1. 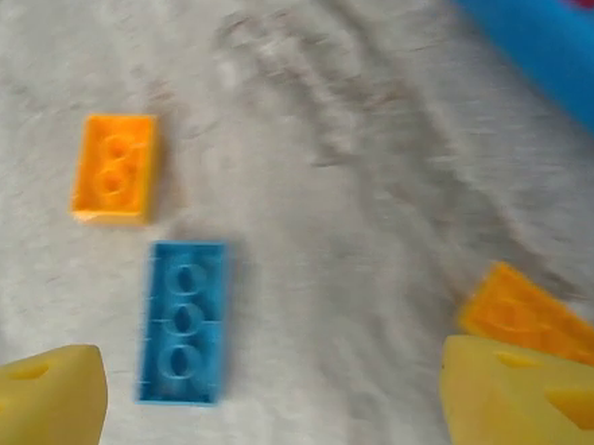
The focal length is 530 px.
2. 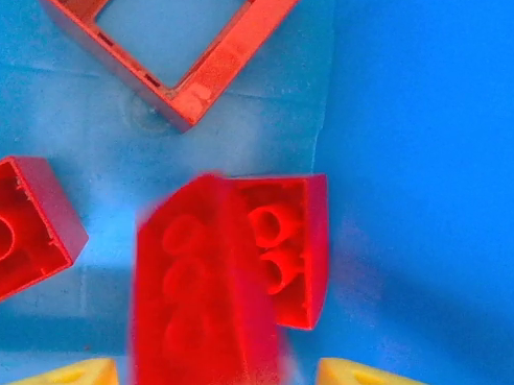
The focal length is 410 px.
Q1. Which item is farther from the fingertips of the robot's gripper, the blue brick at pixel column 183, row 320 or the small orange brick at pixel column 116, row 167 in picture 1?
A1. small orange brick

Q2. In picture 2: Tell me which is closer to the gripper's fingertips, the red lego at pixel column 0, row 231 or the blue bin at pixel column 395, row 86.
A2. red lego

